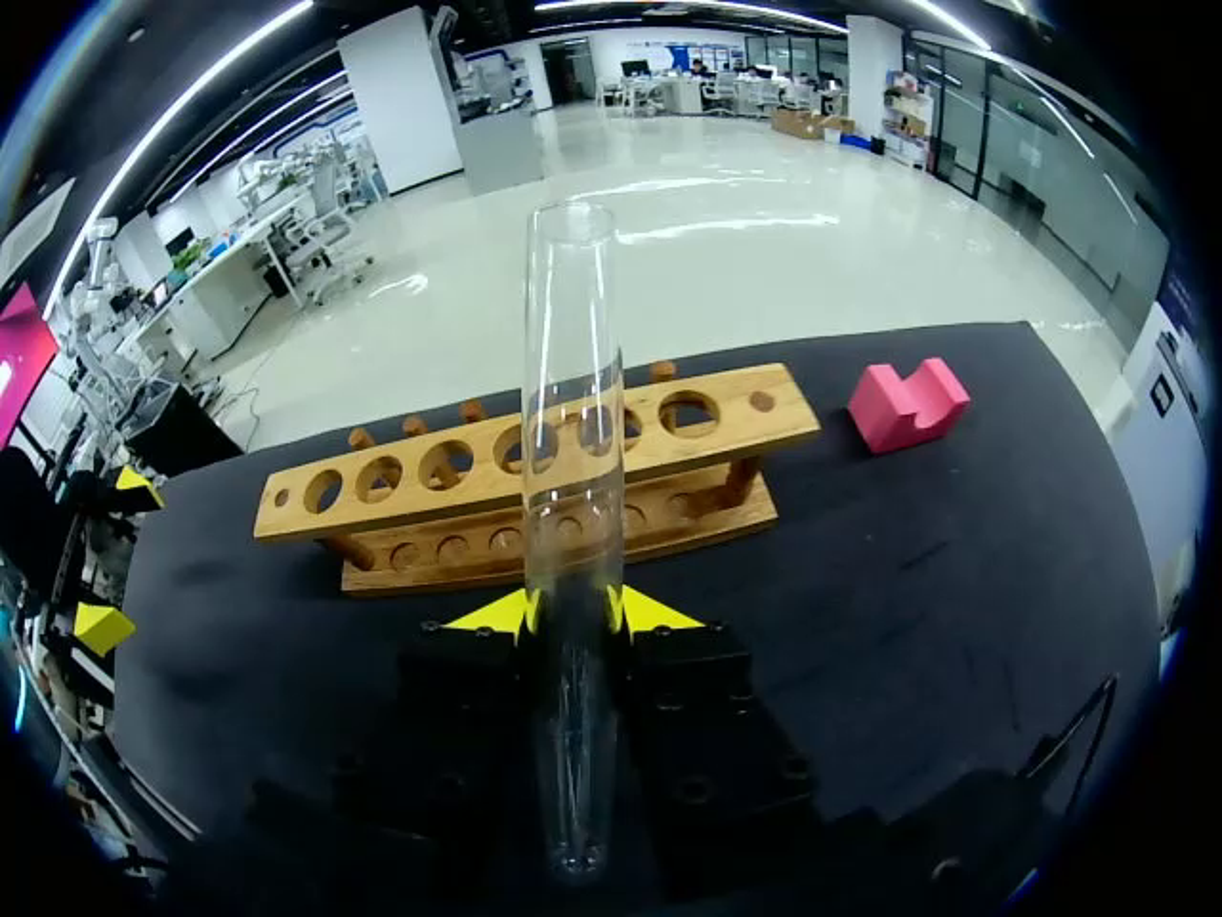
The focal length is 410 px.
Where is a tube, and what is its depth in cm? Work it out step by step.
Pixel: (575, 373)
Edges: (526, 543), (621, 543)
Apparent size = 621 − 526 = 95 px
Physical size ≈ 2.3 cm
Depth = focal length × physical size ÷ apparent size = 410 × 2.3 ÷ 95 = 9.9 cm
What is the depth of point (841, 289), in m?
1.62
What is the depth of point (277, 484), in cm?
14.6
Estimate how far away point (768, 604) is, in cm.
16.7
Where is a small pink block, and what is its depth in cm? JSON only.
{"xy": [898, 411], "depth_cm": 17.8}
